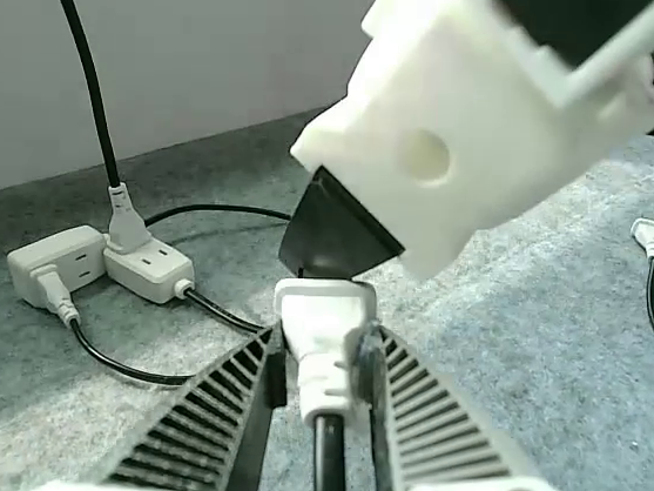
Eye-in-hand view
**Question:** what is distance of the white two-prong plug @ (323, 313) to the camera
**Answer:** 12.6 cm

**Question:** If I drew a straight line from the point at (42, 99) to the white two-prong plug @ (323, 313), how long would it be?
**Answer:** 36.5 cm

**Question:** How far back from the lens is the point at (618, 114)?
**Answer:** 8.3 cm

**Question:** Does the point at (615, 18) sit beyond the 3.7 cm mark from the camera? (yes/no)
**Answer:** yes

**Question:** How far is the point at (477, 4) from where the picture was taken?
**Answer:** 8.1 cm

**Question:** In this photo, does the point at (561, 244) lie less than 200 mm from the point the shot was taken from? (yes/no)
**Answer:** no

